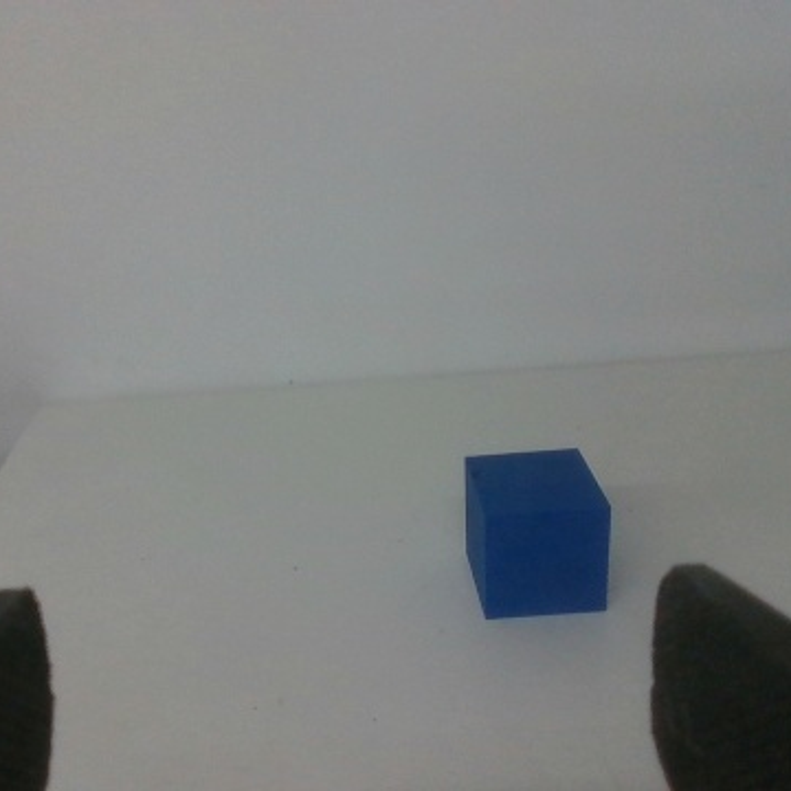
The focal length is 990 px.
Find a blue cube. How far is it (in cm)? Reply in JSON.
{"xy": [539, 508], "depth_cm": 40.1}
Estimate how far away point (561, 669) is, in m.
0.389
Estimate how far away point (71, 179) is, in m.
0.606
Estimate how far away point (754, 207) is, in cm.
61.2
